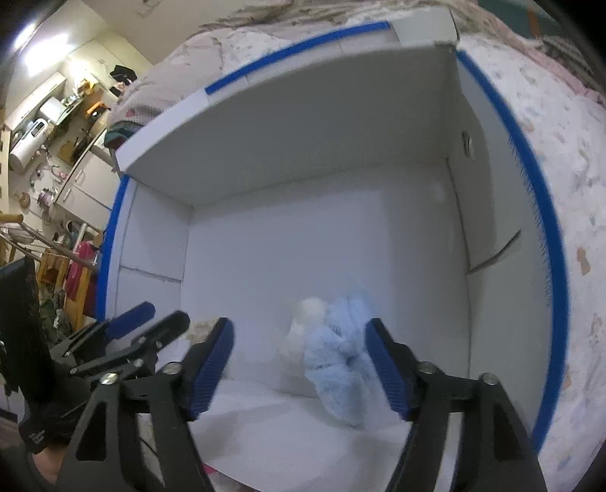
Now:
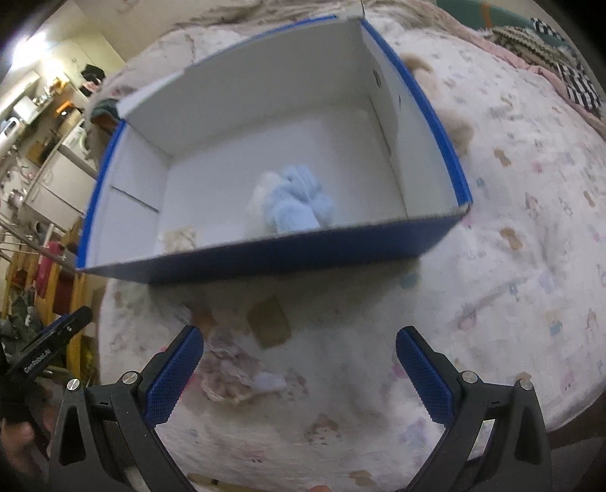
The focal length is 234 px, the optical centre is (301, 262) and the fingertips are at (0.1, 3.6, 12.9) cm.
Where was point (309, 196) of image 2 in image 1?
[360, 350]
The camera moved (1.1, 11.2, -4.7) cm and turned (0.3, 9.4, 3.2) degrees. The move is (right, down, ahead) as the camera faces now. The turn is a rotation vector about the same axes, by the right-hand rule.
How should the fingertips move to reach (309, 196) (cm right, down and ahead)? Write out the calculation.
Same point in image 1: (360, 350)
Lens distortion: small
With the camera's turn undone = (360, 350) rotated by (-0.3, -9.4, -3.2) degrees = (325, 347)
Parallax in y = 347 - 196 = 151 px
Pixels from centre = 347 - 262 = 85 px
Depth = (focal length · move down - pixels from centre · move ahead) / parallax = (234 · 11.2 - 85 · (-4.7)) / 151 = (2620.8 - (-399.5)) / 151 = 3020.3 / 151 = 20.0 cm
Right of the camera ≈ 0.7 cm
Down from the camera ≈ -5.8 cm
From the fingertips = (right, down, depth) - fingertips = (0.7, -5.8, 20.0) - (0.1, 3.6, 12.9) = (0.6, -9.4, 7.1) cm
Between the fingers? no
